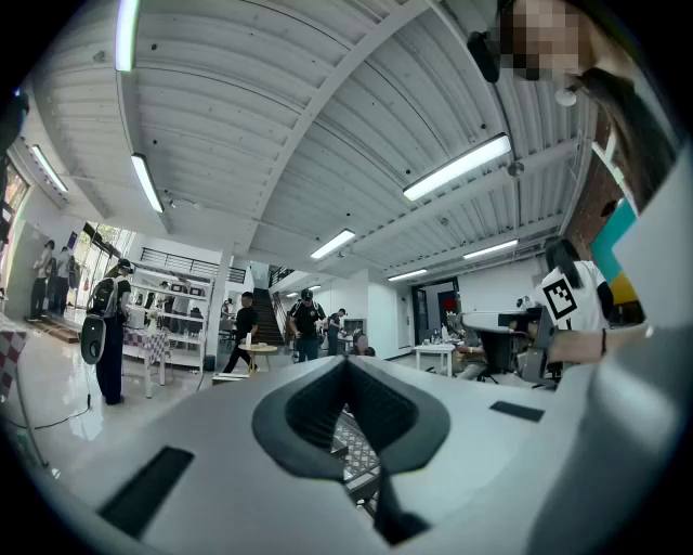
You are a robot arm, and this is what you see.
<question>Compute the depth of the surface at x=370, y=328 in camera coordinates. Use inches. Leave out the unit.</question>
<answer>173.2</answer>
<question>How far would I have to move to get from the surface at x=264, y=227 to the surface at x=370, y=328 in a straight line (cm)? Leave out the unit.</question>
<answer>363.7</answer>
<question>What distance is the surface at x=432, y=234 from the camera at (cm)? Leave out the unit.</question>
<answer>308.9</answer>
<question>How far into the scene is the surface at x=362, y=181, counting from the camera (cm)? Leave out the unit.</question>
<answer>196.3</answer>
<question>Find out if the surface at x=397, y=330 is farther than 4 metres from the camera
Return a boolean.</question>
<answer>true</answer>
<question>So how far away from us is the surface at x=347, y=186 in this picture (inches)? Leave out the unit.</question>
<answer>80.9</answer>
